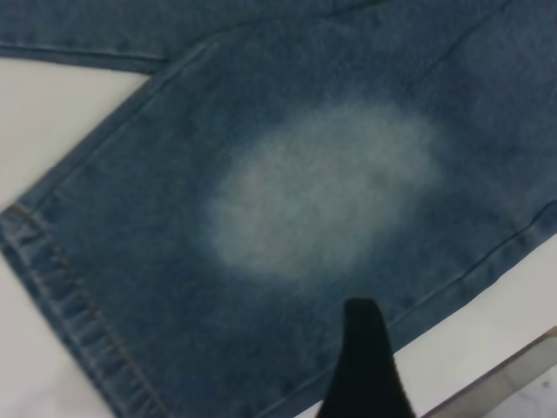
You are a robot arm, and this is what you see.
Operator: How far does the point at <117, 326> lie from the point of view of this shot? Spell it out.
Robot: two hundred seventy-six millimetres
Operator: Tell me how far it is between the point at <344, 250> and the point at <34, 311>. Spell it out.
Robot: one hundred sixty-seven millimetres
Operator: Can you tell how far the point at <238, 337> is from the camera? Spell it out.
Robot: two hundred ninety millimetres
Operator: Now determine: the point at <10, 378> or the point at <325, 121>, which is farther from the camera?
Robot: the point at <325, 121>
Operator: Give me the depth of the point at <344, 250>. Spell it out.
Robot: three hundred ten millimetres
